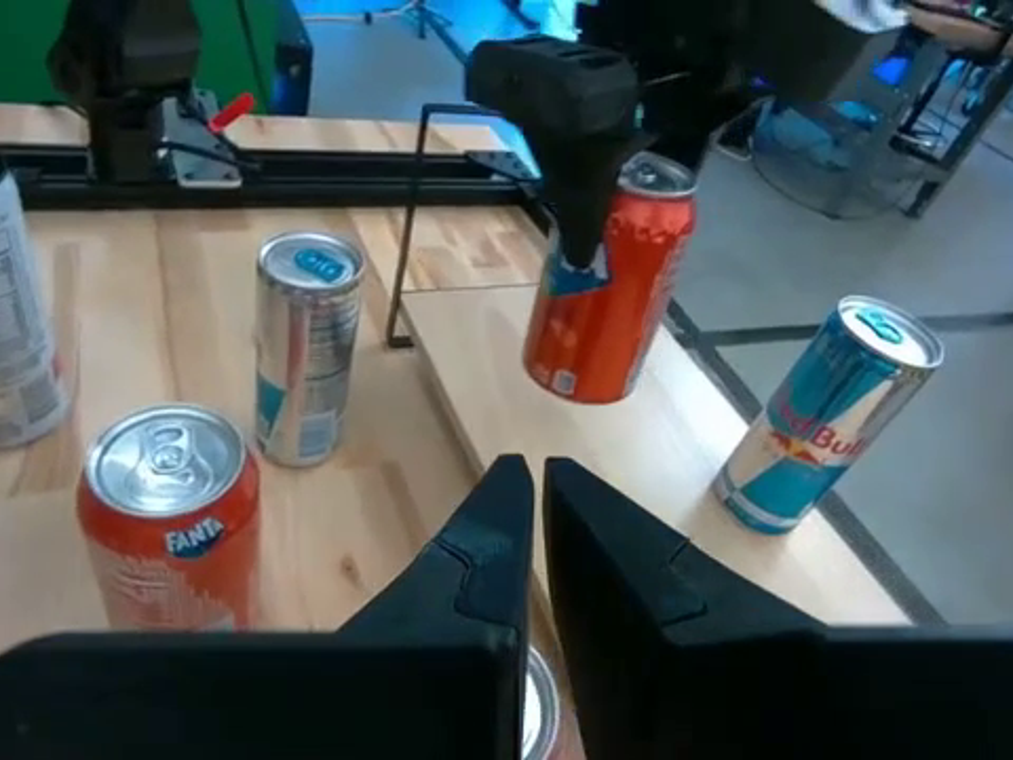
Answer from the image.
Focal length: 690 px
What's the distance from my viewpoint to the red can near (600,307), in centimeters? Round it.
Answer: Estimated at 33 cm.
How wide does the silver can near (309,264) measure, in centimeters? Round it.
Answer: Roughly 5 cm.
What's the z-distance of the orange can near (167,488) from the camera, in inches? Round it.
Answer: 10 in, roughly.
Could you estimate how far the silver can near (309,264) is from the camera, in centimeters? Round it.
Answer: It's about 34 cm away.
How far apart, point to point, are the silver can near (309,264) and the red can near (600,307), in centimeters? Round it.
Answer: 14 cm
